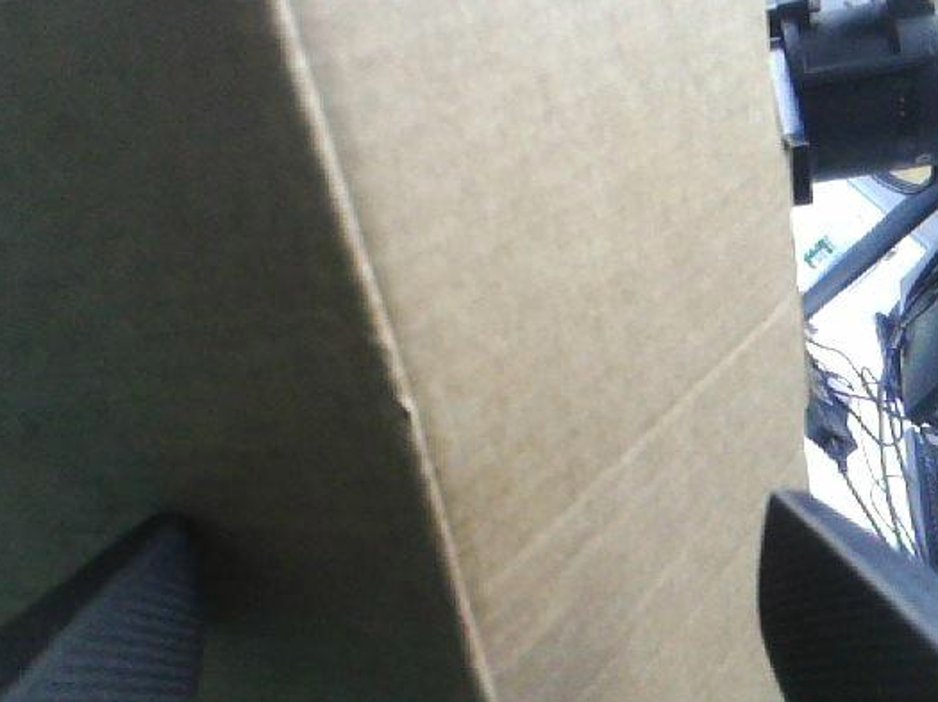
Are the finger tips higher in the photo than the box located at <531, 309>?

No.

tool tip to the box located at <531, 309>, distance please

My estimate: 36 mm.

